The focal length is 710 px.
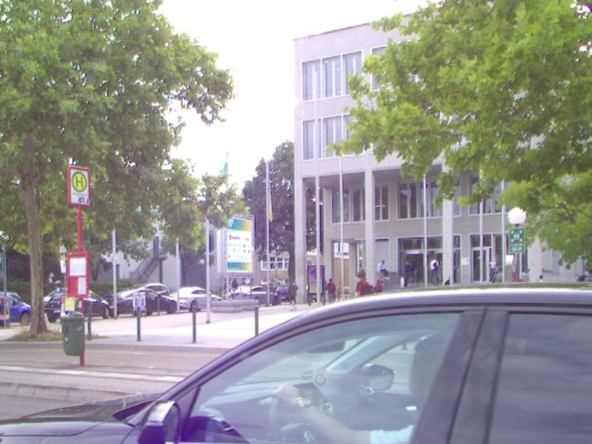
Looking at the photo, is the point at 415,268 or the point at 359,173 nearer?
the point at 359,173

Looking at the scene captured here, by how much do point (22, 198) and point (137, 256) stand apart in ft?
164

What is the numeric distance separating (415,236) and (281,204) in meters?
27.7

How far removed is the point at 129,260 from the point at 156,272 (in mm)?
12709

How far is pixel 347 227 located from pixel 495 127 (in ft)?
157

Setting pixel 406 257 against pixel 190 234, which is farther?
pixel 406 257

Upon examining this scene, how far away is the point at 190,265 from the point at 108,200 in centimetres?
5601

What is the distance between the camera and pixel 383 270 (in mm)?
52775

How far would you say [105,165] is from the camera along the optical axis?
16984 millimetres

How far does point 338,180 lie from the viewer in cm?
5474

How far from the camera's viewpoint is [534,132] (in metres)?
13.9

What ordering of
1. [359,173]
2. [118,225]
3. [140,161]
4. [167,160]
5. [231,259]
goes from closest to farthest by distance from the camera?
[118,225]
[140,161]
[167,160]
[231,259]
[359,173]

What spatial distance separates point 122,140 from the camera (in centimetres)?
1718

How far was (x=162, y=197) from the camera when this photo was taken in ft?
60.9

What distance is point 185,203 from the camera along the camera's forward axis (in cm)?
1998

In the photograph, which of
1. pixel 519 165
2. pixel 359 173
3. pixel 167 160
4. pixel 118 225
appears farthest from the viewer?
pixel 359 173

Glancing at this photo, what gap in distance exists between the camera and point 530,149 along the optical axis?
1494 centimetres

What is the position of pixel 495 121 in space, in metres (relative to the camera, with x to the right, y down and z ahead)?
(2.66, -1.28, 10.06)

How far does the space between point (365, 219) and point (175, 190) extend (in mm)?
46099

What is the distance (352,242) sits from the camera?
63330 mm

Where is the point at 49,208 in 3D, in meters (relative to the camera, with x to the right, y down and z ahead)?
(-7.48, -0.41, 20.88)

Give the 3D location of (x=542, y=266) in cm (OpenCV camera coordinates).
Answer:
(1538, 282, 4635)

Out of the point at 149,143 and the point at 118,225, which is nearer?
the point at 118,225
